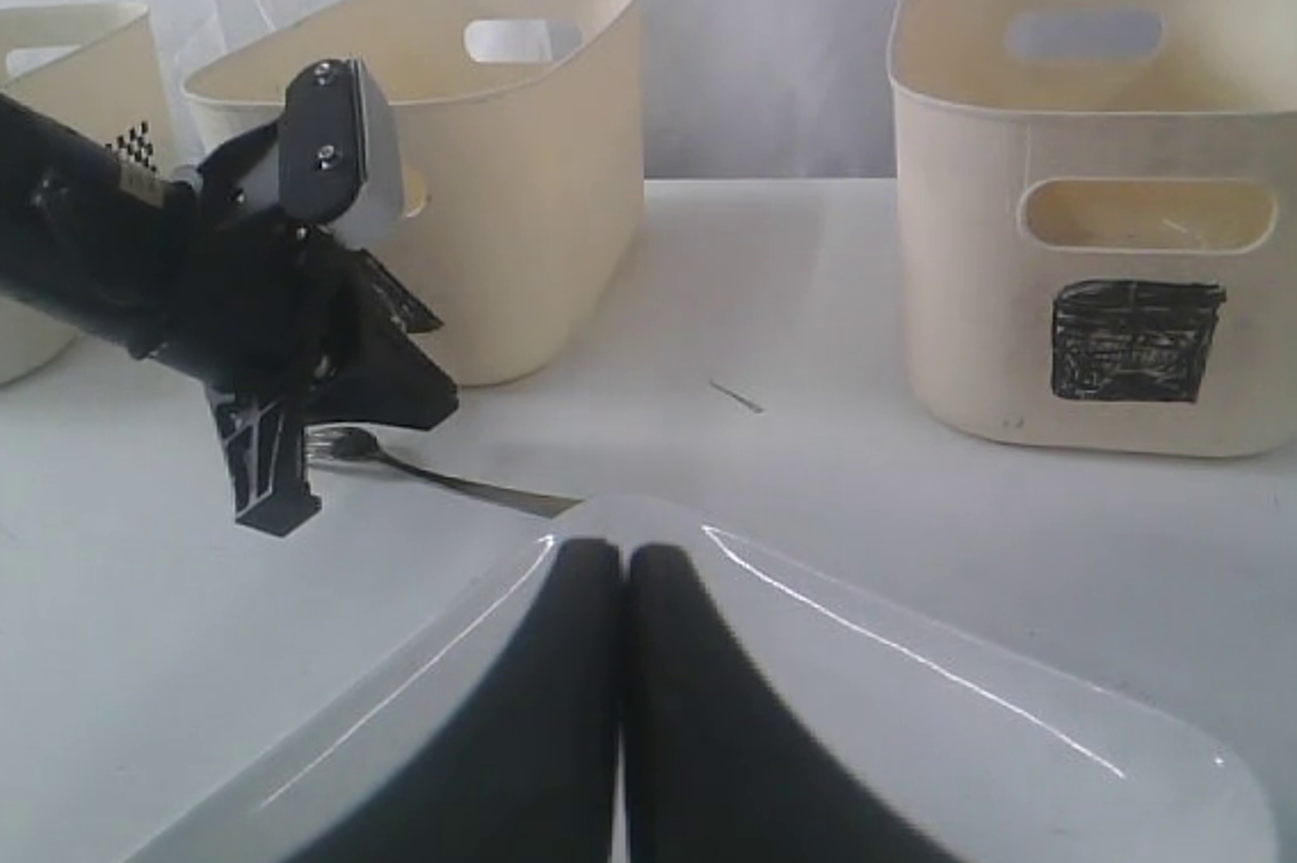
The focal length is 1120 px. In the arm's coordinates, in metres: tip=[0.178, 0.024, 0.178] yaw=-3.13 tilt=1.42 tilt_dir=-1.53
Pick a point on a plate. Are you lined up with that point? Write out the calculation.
Plate: at (969, 729)
Spot straight below the gripper: below the image
Gap right in the image ≈ 0.080 m
Gap up in the image ≈ 0.149 m
Image right, in the arm's axes = (cos(yaw), sin(yaw)) = (cos(-3.13), sin(-3.13)) = (-1.000, -0.012)
Image up, in the arm's axes = (-sin(yaw), cos(yaw)) = (0.012, -1.000)
Move = gap right * image right + gap up * image up = 0.080 * (-1.000, -0.012) + 0.149 * (0.012, -1.000) = (-0.078, -0.150) m
Target = tip + move = (0.178, 0.024) + (-0.078, -0.150) = (0.100, -0.126) m
Length of the move = sqrt((-0.078)^2 + (-0.150)^2) = 0.169 m
Lined up (within 0.02 m)? 0.169 >= 0.02, so no
